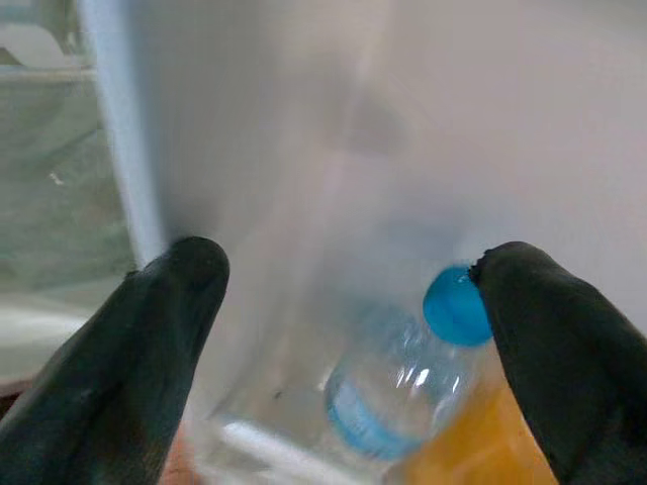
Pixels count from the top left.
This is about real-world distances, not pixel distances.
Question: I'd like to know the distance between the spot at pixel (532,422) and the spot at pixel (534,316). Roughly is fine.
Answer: 0.02m

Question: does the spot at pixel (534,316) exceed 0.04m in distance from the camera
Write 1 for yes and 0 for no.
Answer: 1

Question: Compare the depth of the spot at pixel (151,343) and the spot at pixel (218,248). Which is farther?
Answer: the spot at pixel (218,248)

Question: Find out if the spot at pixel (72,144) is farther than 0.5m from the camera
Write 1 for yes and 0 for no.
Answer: 0

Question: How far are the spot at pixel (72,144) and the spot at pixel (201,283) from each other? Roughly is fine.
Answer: 0.28m

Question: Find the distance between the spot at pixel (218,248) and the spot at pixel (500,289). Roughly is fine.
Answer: 0.07m

